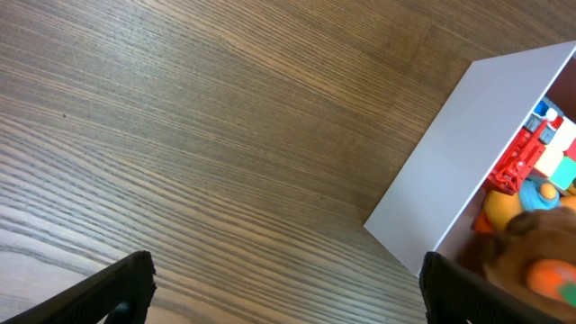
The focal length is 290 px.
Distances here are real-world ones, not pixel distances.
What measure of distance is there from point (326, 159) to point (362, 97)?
0.215ft

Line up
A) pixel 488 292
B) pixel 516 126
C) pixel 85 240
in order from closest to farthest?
pixel 488 292
pixel 516 126
pixel 85 240

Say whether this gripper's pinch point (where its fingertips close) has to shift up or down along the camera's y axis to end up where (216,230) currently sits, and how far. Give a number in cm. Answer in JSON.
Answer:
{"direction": "down", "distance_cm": 2.9}

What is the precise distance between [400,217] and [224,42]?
0.208m

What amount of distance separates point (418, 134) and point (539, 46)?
149mm

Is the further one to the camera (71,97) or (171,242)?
(171,242)

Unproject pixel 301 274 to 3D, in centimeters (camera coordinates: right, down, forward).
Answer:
(1.2, 11.2, 29.1)

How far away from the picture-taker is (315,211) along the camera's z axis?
280 millimetres

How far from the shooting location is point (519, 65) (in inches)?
8.64

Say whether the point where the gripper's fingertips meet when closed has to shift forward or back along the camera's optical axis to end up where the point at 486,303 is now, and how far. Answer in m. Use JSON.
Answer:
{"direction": "back", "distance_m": 0.031}

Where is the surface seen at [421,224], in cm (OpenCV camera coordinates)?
(10.1, 4.7, 22.1)

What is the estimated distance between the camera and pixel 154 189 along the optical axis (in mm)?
254

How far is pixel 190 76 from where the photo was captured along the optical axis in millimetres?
242

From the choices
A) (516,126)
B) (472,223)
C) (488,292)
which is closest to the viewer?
(488,292)

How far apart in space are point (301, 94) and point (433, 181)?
132 mm

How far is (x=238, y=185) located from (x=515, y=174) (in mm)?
225

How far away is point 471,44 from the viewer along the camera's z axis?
0.273 metres

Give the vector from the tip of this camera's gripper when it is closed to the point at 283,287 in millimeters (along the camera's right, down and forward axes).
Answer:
(-4, 91, 196)

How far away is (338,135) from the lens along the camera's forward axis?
27.0 centimetres

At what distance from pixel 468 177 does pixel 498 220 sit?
0.354 ft

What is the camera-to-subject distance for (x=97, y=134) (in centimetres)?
23.9

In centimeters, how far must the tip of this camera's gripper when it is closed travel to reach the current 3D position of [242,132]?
17.6

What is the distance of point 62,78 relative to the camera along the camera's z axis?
228mm

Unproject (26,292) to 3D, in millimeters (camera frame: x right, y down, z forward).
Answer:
(-231, 114, 255)

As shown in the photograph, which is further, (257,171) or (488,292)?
(257,171)

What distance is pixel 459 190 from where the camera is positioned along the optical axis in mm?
207
